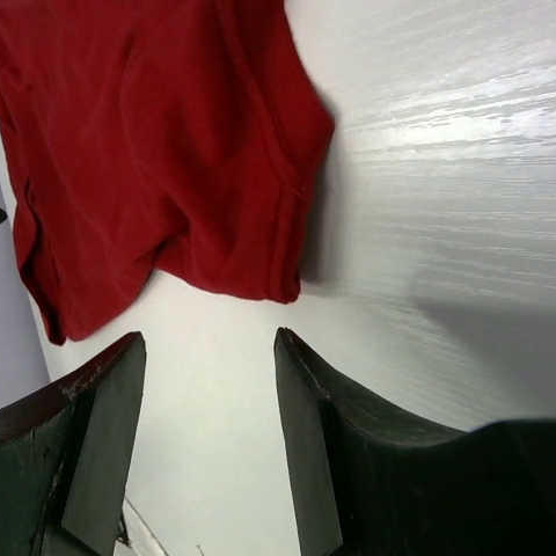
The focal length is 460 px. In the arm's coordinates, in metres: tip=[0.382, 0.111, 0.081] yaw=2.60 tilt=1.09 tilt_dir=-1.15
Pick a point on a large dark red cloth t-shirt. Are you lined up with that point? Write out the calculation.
Large dark red cloth t-shirt: at (166, 124)
Where the gripper would land, going straight down: (334, 303)
Gap right in the image: about -0.067 m
Gap up in the image: about 0.066 m
Image right, in the arm's axes = (cos(yaw), sin(yaw)) = (cos(2.60), sin(2.60)) = (-0.857, 0.516)
Image up, in the arm's axes = (-sin(yaw), cos(yaw)) = (-0.516, -0.857)
Move = gap right * image right + gap up * image up = -0.067 * (-0.857, 0.516) + 0.066 * (-0.516, -0.857) = (0.023, -0.091) m
Goal = tip + move = (0.382, 0.111) + (0.023, -0.091) = (0.405, 0.020) m
Length of the move = sqrt(0.023^2 + (-0.091)^2) = 0.094 m
Lined up (within 0.02 m)? 0.094 >= 0.02, so no
